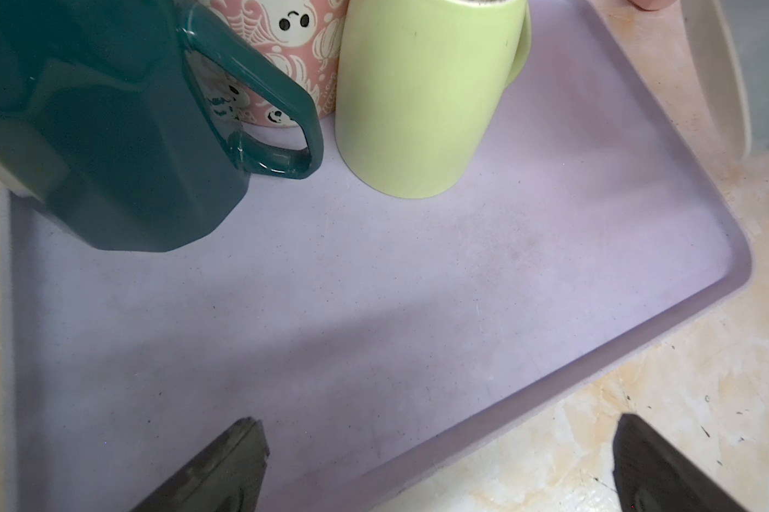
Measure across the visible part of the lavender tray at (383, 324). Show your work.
True size ≈ 38.8 cm
Opposite edges: (8, 434), (693, 156)
Size in pixels = √((693 − 8)² + (434 − 156)²) = 739 px
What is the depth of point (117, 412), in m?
0.135
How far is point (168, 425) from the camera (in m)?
0.138
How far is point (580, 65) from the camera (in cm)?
29.3
